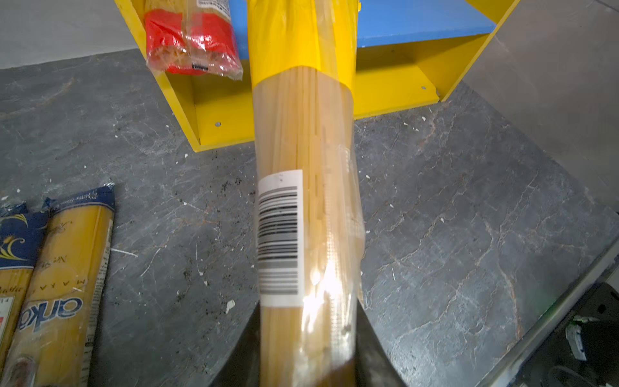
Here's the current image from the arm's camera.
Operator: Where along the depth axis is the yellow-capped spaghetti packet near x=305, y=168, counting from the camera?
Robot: ~75 mm
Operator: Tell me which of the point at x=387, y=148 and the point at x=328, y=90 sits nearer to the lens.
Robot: the point at x=328, y=90
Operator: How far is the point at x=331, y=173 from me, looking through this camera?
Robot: ~77 mm
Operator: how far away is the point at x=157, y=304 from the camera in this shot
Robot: ~239 mm
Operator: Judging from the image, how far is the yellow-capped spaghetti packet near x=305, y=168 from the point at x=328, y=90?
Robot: ~35 mm
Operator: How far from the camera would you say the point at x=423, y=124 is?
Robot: ~429 mm
